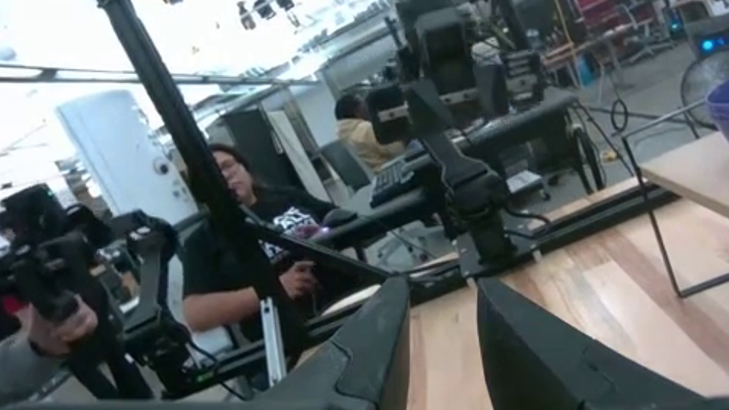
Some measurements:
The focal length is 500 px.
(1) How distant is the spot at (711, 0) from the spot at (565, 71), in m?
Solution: 1.065
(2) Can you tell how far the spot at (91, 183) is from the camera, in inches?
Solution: 149.5
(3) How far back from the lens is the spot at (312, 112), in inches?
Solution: 180.6
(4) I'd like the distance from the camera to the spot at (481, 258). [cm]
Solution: 75.7
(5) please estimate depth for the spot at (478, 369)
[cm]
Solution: 54.1
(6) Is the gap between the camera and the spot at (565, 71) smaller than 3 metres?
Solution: no
